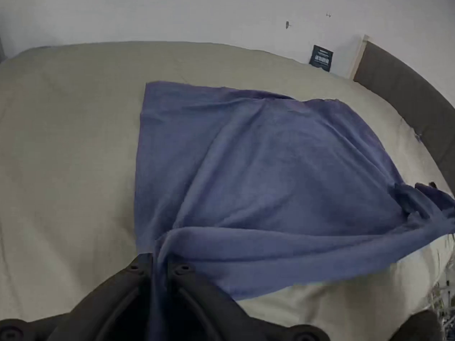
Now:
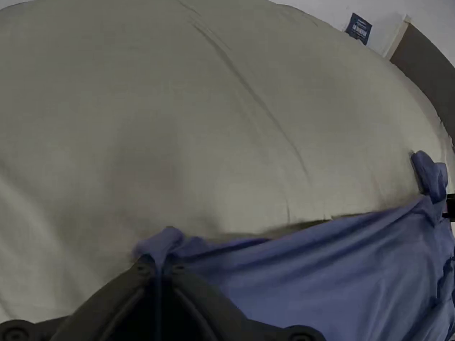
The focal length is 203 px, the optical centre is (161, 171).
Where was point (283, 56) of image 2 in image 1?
[237, 87]
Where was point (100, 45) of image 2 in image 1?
[127, 84]
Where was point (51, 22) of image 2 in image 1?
[84, 66]
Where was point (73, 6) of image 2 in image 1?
[95, 55]
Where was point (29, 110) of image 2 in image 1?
[93, 113]
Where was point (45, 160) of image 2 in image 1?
[110, 132]
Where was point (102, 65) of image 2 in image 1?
[131, 95]
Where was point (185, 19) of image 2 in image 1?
[176, 69]
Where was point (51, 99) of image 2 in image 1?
[106, 109]
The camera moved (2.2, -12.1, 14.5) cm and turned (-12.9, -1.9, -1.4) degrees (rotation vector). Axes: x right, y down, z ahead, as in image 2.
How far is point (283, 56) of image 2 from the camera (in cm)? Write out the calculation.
Match in image 1: (237, 87)
Lens distortion: too large to triangulate
Estimated depth ~ 23.9 cm
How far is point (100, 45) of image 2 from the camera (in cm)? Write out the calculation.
Match in image 1: (127, 84)
Lens distortion: too large to triangulate
Estimated depth ~ 22.7 cm
